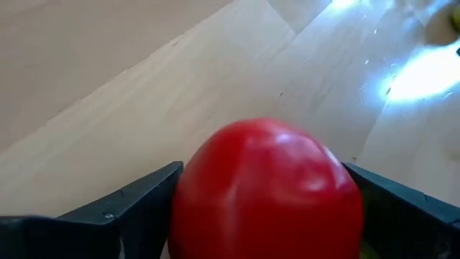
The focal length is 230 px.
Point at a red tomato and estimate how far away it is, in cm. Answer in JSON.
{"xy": [267, 203], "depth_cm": 6.8}
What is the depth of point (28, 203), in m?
0.09
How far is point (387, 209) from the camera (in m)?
0.07
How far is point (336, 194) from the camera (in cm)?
7.2
